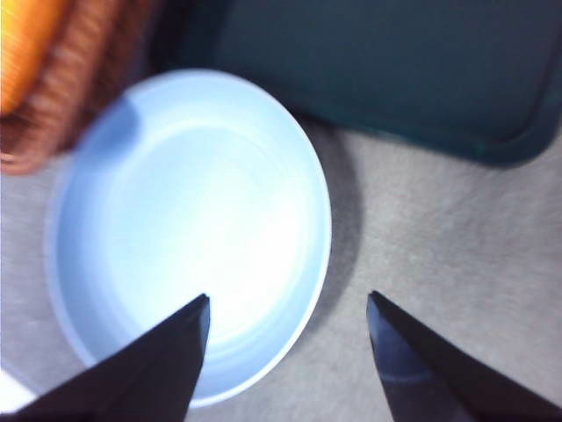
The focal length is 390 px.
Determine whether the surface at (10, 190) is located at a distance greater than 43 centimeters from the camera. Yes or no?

no

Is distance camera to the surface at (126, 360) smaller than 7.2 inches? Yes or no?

yes

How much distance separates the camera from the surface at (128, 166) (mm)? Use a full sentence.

The distance between the lens and the surface at (128, 166) is 287 millimeters.

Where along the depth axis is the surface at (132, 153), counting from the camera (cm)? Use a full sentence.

From the viewpoint of this photo, the surface at (132, 153) is 28.5 centimeters away.

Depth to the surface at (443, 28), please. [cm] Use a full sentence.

From the viewpoint of this photo, the surface at (443, 28) is 22.7 centimeters away.

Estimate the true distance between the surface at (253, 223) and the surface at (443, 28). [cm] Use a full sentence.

As the crow flies, the surface at (253, 223) to the surface at (443, 28) is 16.0 centimeters.

